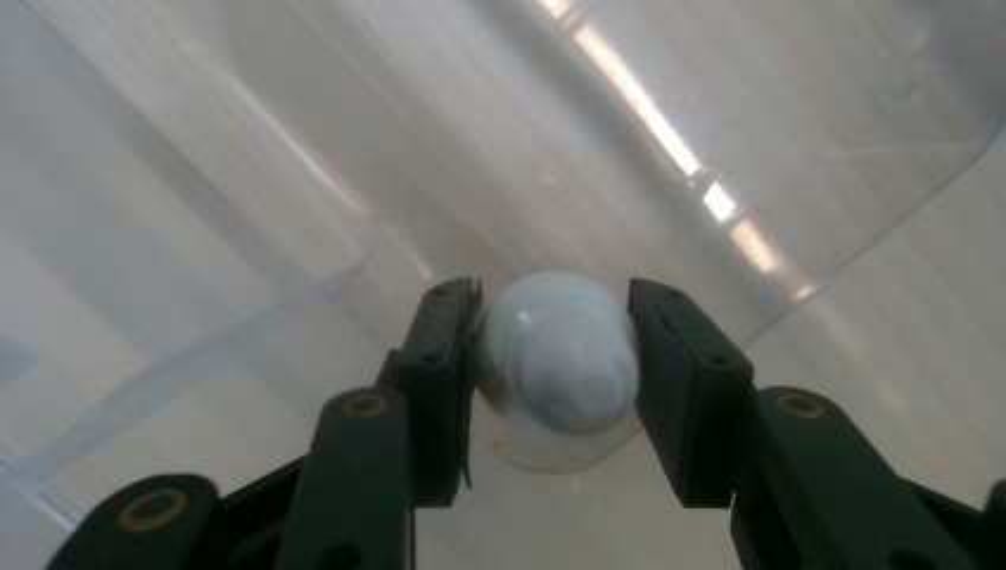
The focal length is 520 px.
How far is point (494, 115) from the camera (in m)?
0.139
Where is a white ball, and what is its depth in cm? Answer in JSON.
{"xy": [558, 355], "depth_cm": 7.7}
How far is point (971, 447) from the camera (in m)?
0.163
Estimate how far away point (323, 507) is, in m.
0.053
